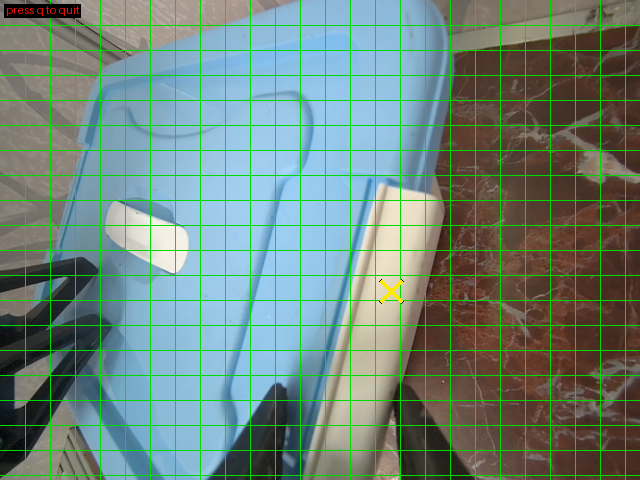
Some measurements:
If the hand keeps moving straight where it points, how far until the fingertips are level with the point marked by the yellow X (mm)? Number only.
8
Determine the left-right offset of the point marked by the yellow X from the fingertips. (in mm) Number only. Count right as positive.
+18
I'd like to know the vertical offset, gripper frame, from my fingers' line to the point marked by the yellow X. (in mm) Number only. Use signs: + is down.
-36
